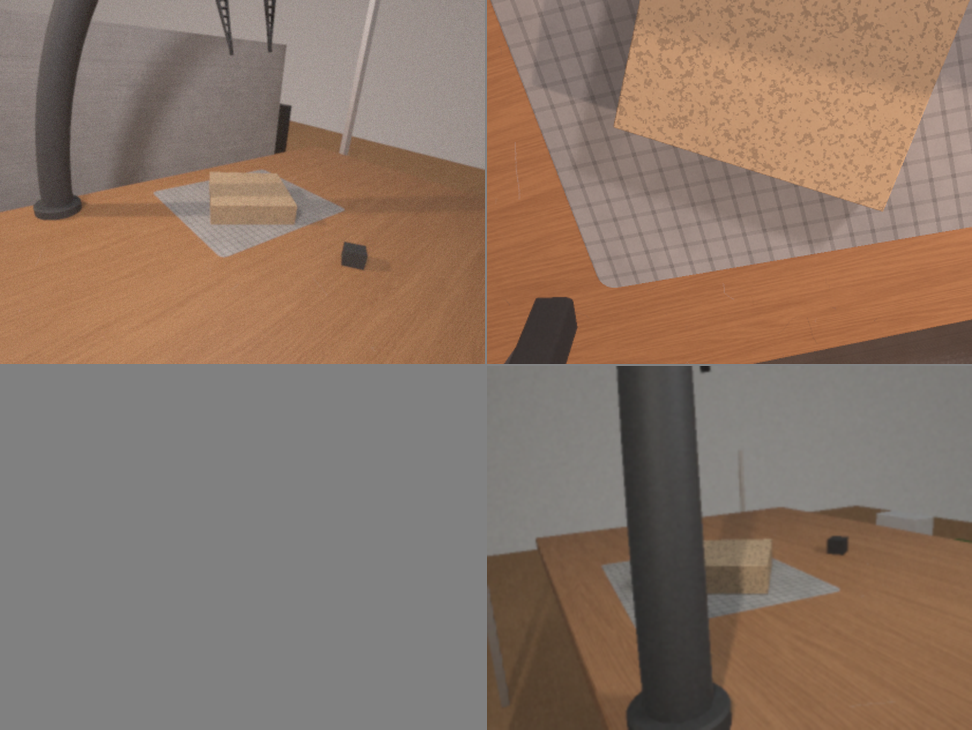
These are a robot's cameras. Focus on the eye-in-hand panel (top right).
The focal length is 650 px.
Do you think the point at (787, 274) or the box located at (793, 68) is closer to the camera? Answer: box located at (793, 68)
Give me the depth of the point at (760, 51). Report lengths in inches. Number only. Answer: 16
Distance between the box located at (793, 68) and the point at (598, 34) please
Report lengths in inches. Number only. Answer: 6
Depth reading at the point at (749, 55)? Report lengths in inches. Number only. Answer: 16
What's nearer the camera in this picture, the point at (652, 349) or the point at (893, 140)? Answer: point at (893, 140)
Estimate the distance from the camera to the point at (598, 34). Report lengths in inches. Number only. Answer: 18
